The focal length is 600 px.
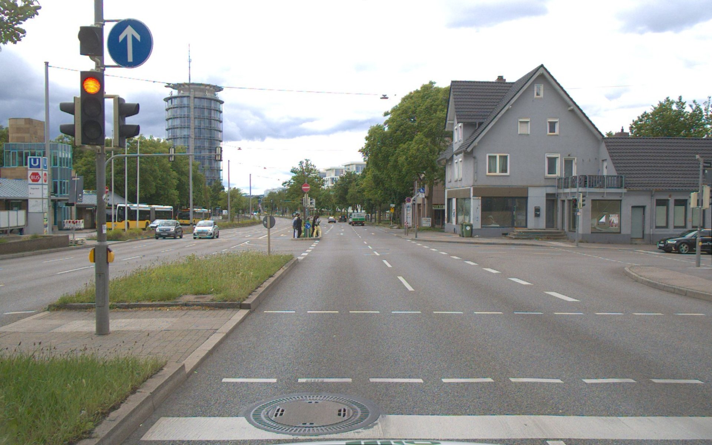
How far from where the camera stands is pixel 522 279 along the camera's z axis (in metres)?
15.8

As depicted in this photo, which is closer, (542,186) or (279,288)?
(279,288)

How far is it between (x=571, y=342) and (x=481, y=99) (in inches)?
1660

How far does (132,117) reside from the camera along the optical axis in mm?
7658

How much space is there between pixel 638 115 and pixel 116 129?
54.3 m

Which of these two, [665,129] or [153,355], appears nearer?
[153,355]

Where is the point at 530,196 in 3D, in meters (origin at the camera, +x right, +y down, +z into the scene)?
(12.38, -1.55, 44.01)

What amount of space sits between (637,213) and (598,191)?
3.22 m

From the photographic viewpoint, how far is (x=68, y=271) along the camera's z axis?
729 inches

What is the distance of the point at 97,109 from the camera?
7.39 m

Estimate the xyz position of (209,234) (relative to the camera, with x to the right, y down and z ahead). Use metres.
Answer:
(-12.51, 1.21, 49.15)

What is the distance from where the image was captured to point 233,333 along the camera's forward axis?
786cm

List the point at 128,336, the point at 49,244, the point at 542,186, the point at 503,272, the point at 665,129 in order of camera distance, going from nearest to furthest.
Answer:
1. the point at 128,336
2. the point at 503,272
3. the point at 49,244
4. the point at 542,186
5. the point at 665,129

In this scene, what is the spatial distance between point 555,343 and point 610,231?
35.7m

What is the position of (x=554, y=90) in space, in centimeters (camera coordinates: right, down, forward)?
(1416, -899, 4392)

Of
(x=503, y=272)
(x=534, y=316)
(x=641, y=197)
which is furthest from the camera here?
(x=641, y=197)

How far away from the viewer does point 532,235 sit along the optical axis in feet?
139

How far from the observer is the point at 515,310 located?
1027cm

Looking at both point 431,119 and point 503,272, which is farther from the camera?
point 431,119

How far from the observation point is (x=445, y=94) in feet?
201

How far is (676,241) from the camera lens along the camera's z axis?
114 feet

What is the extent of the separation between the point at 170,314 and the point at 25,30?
6.26 metres

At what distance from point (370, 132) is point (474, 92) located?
52.5 ft
